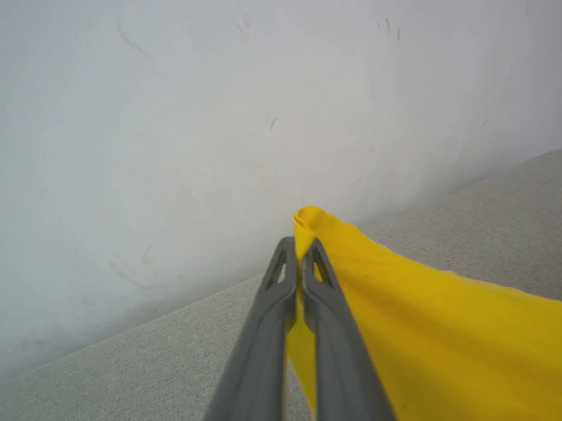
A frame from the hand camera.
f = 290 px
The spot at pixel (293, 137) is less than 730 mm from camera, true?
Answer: yes
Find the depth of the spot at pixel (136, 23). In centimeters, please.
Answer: 25.1 cm
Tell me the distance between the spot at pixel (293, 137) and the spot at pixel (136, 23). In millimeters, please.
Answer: 190 mm
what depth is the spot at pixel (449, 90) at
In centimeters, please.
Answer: 39.0 cm
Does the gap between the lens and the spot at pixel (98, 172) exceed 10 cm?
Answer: yes
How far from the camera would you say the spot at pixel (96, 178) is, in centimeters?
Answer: 31.9 cm
